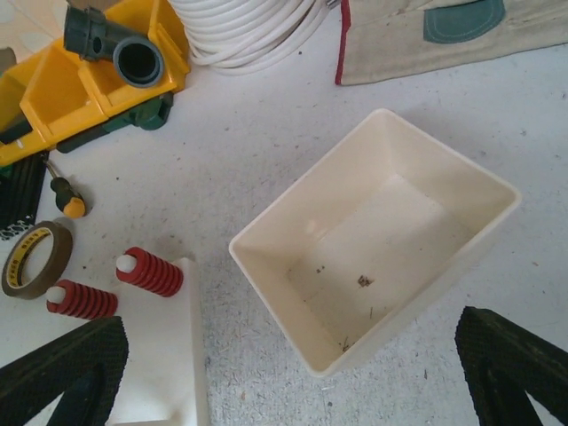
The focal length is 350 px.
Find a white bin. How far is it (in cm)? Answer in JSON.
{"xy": [385, 222], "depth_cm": 27.2}
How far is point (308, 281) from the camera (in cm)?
27.6
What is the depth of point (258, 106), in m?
0.399
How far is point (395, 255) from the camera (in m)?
0.256
